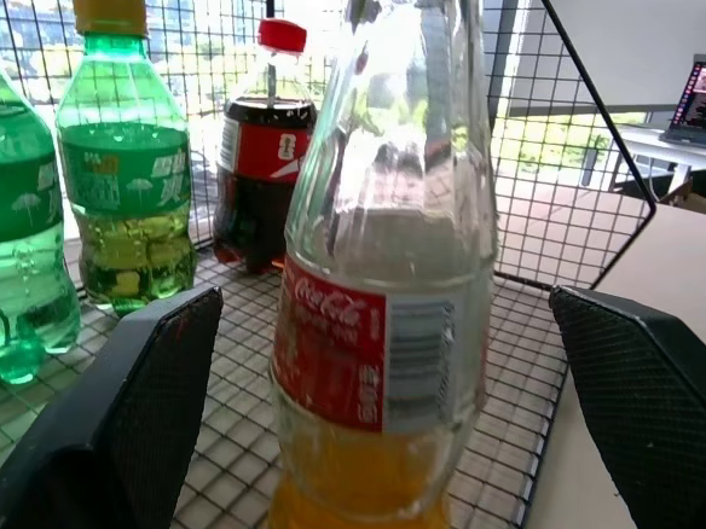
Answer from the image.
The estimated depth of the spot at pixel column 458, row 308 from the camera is 100 mm.
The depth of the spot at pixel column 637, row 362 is 73 mm.
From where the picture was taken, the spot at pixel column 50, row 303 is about 206 mm away.
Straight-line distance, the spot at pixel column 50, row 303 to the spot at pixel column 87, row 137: 78 mm.
